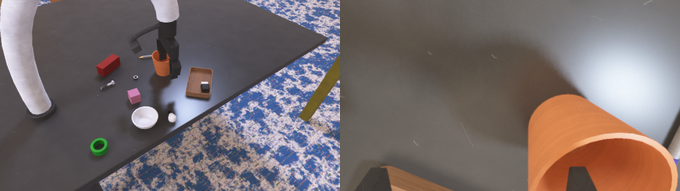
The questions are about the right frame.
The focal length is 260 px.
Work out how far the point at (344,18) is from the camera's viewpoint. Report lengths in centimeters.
16.4 cm.
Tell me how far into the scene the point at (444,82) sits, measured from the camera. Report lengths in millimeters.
188 mm.
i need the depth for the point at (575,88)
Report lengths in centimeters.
20.0 cm.
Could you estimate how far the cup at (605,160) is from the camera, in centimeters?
19.6 cm.
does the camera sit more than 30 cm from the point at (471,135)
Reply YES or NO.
NO.
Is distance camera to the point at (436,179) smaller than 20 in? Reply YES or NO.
YES.
